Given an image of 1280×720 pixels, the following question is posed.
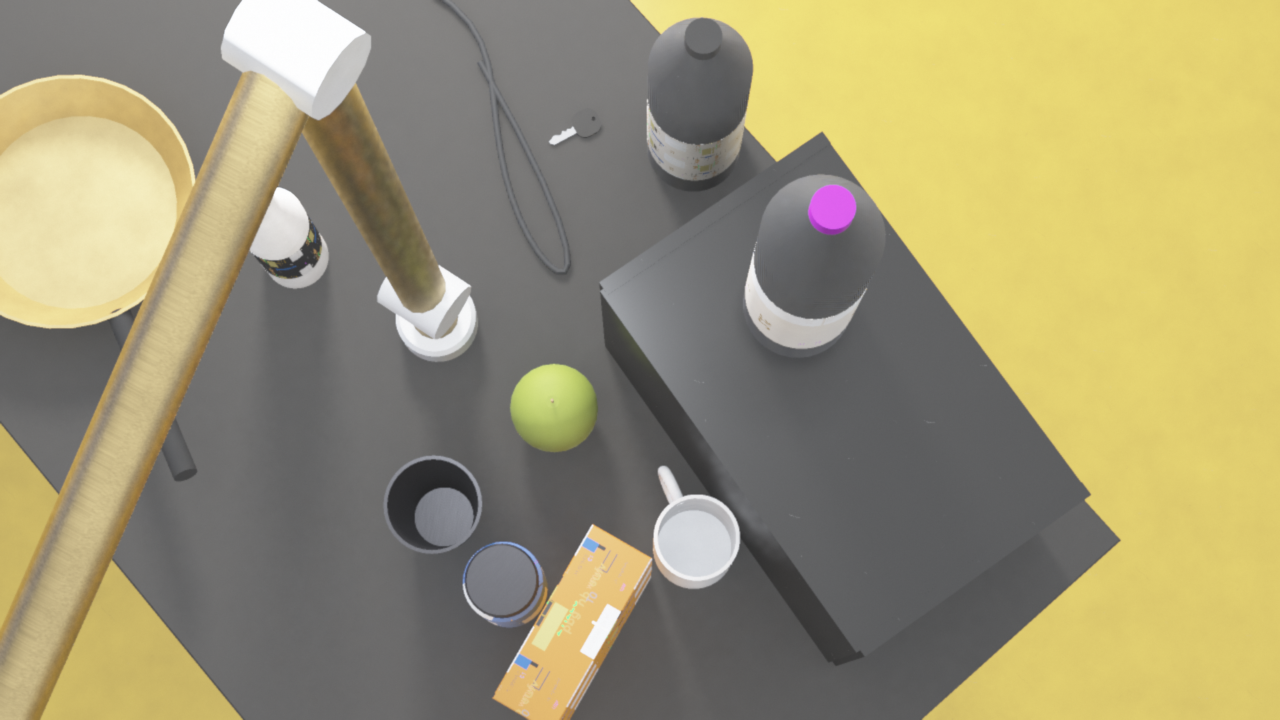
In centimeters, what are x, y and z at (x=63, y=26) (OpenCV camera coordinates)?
(-55.1, -31.9, 193.8)

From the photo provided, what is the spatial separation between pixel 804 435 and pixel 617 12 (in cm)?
52.7

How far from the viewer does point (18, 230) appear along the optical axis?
1.90m

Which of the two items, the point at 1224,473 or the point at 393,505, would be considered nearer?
the point at 393,505

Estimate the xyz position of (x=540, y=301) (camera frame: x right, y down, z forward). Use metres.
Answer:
(-0.093, -0.054, 1.890)

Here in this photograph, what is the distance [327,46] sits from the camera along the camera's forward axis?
1086 millimetres

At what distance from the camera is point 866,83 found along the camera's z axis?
255.4 centimetres

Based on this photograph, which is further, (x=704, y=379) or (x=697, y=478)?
(x=697, y=478)

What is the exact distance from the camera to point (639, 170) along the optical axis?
1913mm

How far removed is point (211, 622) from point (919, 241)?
107.3 centimetres

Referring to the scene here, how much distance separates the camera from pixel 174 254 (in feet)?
3.70

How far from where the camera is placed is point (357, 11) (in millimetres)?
1941

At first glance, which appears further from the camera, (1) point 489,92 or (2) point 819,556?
(1) point 489,92

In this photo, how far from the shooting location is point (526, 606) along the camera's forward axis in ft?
5.65

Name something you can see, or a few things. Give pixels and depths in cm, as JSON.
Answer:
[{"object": "pan", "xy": [87, 208], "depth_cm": 190.2}, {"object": "bottle", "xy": [290, 243], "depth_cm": 175.4}]

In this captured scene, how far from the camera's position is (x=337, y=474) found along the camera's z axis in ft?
6.11

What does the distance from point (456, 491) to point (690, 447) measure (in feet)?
0.78

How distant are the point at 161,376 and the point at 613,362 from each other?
0.78 metres
